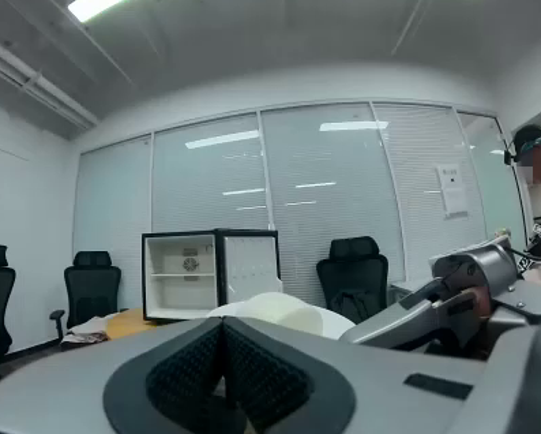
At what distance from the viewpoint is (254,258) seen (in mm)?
1012

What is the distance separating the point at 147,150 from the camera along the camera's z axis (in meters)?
1.739

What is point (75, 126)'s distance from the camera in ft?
5.820

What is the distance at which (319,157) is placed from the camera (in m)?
1.713

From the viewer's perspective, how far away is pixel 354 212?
1.638 m

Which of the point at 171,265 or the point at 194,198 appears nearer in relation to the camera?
the point at 171,265

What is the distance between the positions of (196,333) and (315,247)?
1569mm

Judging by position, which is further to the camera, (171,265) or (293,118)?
(293,118)

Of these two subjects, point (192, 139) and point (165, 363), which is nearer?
point (165, 363)

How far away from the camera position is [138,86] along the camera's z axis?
73.76 inches

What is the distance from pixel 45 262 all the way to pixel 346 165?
9.951 ft

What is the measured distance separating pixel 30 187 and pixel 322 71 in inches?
125.44

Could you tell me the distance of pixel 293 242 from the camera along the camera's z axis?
1.598 meters

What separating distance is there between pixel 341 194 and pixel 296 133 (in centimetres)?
64.4

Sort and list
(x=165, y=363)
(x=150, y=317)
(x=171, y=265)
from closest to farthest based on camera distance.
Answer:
(x=165, y=363)
(x=150, y=317)
(x=171, y=265)

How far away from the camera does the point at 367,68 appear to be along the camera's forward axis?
73.64 inches

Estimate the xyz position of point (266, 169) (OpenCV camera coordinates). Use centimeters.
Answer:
(-2.8, -39.0, 169.6)

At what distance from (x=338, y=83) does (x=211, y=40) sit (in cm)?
155.8

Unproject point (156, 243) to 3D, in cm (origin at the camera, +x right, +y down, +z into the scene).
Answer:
(-60.4, 14.5, 97.5)

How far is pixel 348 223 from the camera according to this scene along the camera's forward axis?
1.625 meters

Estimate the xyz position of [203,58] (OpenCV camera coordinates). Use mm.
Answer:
(-669, -1825, 1912)

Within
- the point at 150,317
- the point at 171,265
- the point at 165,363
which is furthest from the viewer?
the point at 171,265

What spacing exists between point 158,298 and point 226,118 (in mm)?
1628
